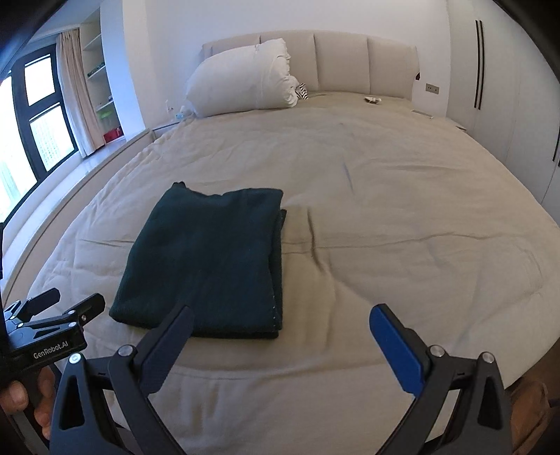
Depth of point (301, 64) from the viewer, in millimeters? about 1328 mm
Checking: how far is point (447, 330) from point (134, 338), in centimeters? about 39.2 cm
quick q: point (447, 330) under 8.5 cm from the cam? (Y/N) N
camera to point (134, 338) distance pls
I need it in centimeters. about 21.7 cm
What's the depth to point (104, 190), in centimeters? about 53.7 cm
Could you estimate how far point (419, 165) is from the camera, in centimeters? about 46.8 cm
